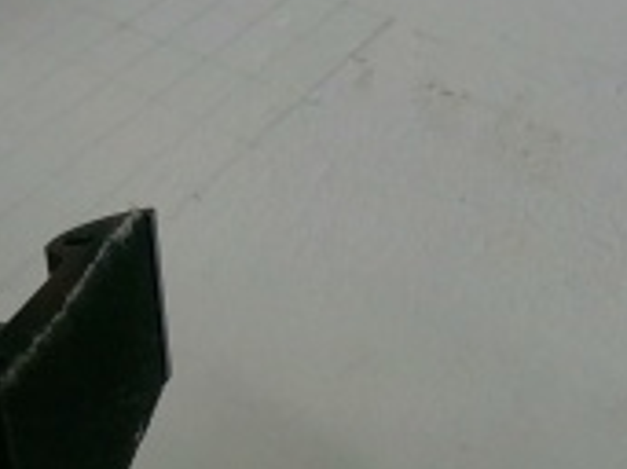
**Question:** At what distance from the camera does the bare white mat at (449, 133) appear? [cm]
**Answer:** It's about 22.0 centimeters away.

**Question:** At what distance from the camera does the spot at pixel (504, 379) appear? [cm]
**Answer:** It's about 16.7 centimeters away.

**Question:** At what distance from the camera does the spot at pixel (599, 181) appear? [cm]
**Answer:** It's about 20.2 centimeters away.

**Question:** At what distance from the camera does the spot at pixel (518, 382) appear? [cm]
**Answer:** It's about 16.5 centimeters away.

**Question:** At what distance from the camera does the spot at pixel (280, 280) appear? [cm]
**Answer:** It's about 19.2 centimeters away.

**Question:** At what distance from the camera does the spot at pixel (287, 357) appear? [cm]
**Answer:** It's about 17.7 centimeters away.

